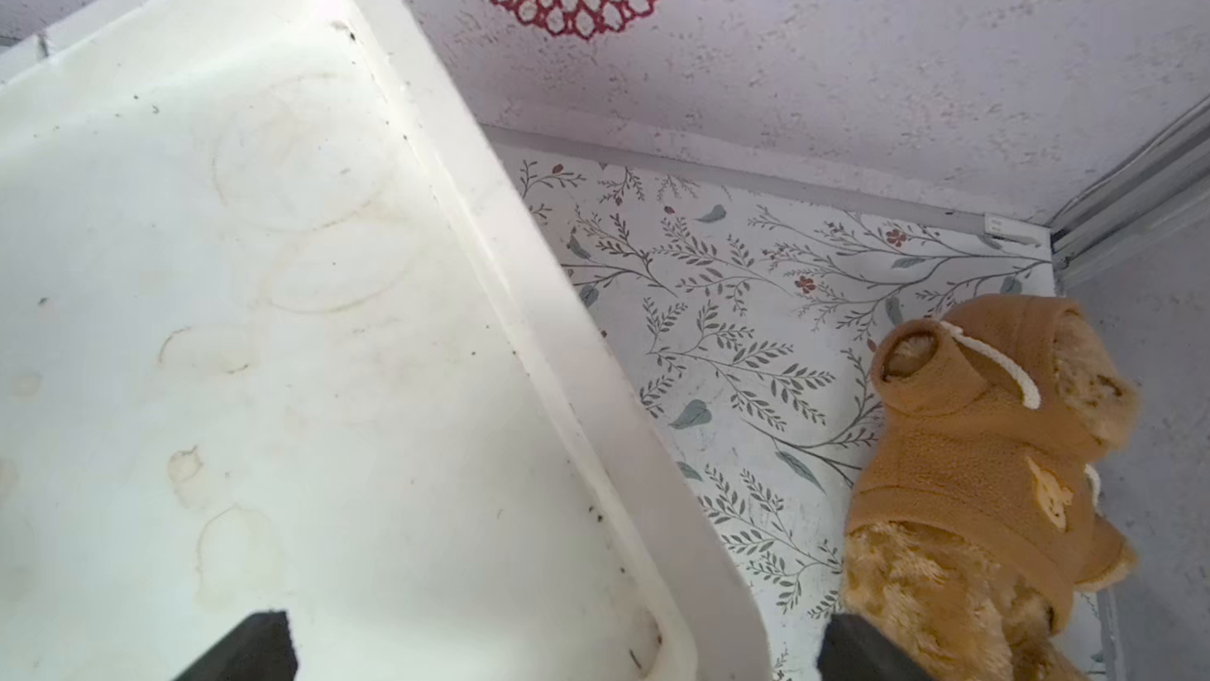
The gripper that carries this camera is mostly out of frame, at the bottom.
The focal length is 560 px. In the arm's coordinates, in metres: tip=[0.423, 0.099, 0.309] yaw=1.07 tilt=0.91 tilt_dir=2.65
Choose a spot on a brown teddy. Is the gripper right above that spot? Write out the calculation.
Brown teddy: at (989, 501)
Where the gripper would land: (560, 641)
Offset right in the image: about 0.229 m
Offset up in the image: about 0.059 m
Image right, in the arm's axes = (cos(yaw), sin(yaw)) = (cos(1.07), sin(1.07)) = (0.480, 0.877)
Image up, in the arm's axes = (-sin(yaw), cos(yaw)) = (-0.877, 0.480)
Move = offset right * image right + offset up * image up = 0.229 * (0.480, 0.877) + 0.059 * (-0.877, 0.480) = (0.058, 0.229) m
Goal = tip + move = (0.423, 0.099) + (0.058, 0.229) = (0.481, 0.328) m
Length of the move = sqrt(0.058^2 + 0.229^2) = 0.236 m
Lined up (within 0.02 m)? 0.236 >= 0.02, so no
